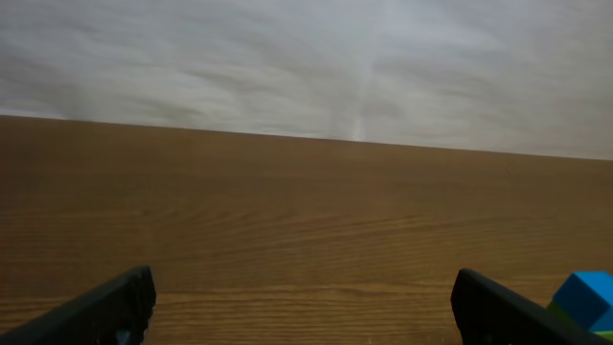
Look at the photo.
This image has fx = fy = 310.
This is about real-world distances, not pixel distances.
The distance separating point (327, 37) and point (250, 254) is roughly 41.5 centimeters.
Of the blue cube at (586, 297) and point (250, 254), the shallower in depth is the blue cube at (586, 297).
As the crow flies, point (153, 72) to the blue cube at (586, 297) is 62.4 centimeters.
